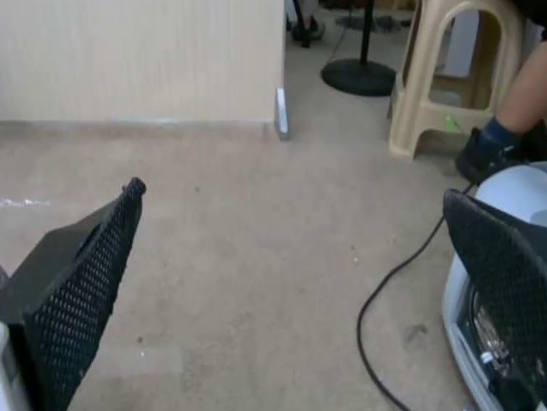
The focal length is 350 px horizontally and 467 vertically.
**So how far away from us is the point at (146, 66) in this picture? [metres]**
Along the camera's viewing axis, the point at (146, 66) is 1.26 meters out.

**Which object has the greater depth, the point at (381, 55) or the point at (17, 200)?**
Of the two, the point at (381, 55) and the point at (17, 200), the farther is the point at (381, 55).

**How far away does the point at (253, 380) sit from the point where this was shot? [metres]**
Measured from the camera, the point at (253, 380) is 0.60 meters away.

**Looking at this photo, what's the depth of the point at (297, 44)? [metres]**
Relative to the camera, the point at (297, 44) sits at a depth of 2.35 meters.

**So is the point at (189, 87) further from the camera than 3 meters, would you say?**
no

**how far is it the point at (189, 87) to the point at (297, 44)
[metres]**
The 3D distance between the point at (189, 87) and the point at (297, 44) comes to 1.23 meters.

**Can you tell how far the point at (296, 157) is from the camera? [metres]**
In this image, the depth of the point at (296, 157) is roughly 1.21 meters.

